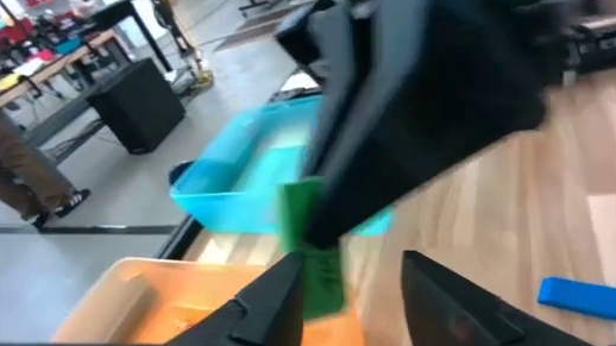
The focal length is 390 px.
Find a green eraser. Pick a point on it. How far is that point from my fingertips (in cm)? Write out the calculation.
Where the fingertips would meet: at (360, 270), depth ~ 11.0 cm
Green eraser: at (296, 200), depth ~ 11.4 cm
Forward = object depth - fingertip depth = 11.4 - 11.0 = 0.4 cm
Right of the fingertips ~ -1.8 cm
Down from the fingertips ~ -2.0 cm
Straight-line distance = sqrt(forward**2 + right**2 + down**2) = sqrt(0.4**2 + (-1.8)**2 + (-2.0)**2) = 2.7 cm
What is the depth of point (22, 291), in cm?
227.1
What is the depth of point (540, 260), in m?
0.285
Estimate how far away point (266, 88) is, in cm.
328.0
